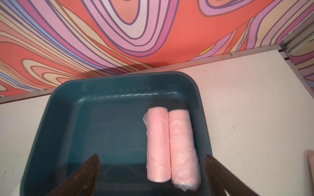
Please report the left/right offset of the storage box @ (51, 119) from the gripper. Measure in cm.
Left by 25.0 cm.

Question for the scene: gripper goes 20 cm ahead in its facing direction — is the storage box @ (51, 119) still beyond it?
No.

